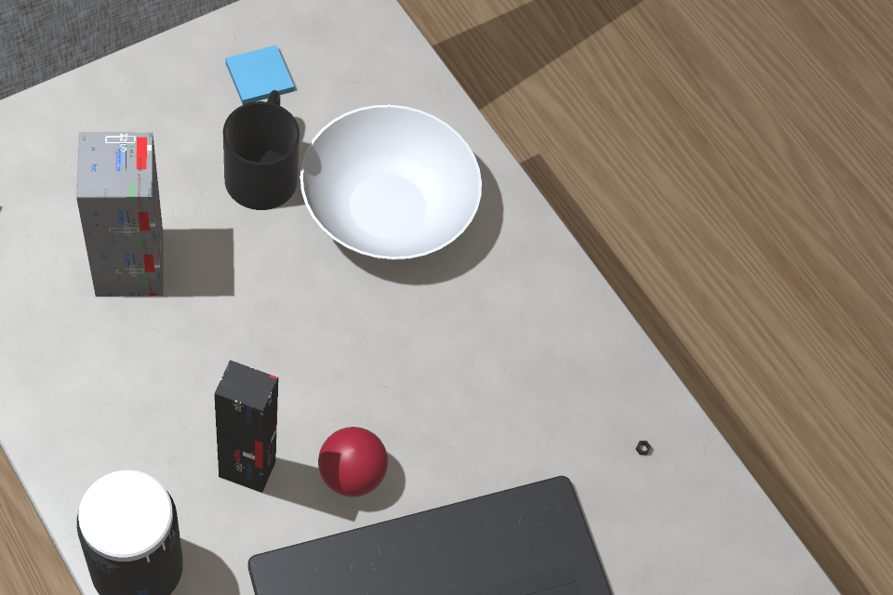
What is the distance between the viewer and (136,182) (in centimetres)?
140.5

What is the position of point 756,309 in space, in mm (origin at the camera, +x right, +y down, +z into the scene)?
(512, 19, 2543)

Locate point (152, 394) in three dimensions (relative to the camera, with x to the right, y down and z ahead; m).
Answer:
(-0.290, 0.096, 1.517)

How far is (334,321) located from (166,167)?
0.832 feet

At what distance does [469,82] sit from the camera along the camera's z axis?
8.841 ft

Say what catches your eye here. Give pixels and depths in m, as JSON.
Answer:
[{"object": "jar", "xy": [130, 535], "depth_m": 1.294}, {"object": "bowl", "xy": [391, 182], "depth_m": 1.658}]

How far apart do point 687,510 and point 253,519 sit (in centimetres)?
42.6

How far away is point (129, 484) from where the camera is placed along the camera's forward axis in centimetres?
131.5

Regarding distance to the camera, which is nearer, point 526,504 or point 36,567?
point 526,504

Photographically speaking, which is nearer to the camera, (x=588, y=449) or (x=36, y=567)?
(x=588, y=449)

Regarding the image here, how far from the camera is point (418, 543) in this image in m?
1.463

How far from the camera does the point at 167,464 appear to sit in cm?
148.5

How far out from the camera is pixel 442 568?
1.454 meters

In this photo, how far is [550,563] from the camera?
4.815 ft

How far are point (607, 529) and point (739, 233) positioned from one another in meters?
1.204

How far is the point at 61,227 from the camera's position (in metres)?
1.593

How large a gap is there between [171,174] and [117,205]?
0.233 metres

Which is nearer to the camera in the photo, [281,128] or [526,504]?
[526,504]
